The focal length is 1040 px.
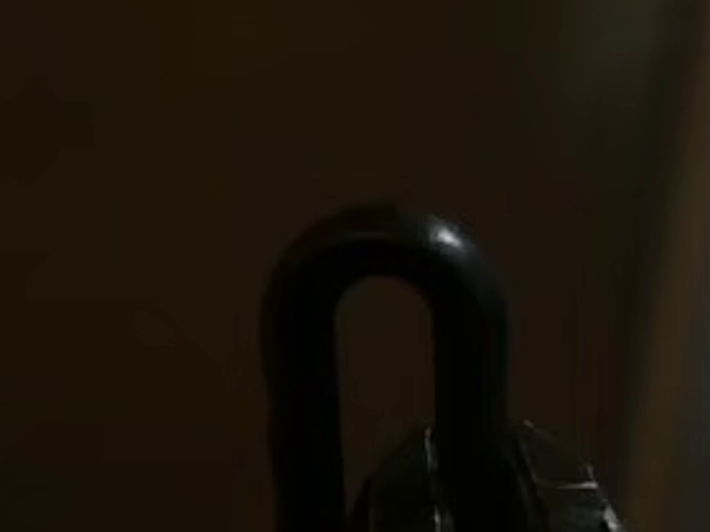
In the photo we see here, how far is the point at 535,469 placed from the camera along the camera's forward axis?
0.293 feet

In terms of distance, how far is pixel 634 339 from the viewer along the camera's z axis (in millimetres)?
409

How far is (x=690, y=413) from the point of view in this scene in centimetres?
40.2

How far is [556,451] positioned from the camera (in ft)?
0.306

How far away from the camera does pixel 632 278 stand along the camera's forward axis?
1.345 feet

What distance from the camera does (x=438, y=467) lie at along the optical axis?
91 mm
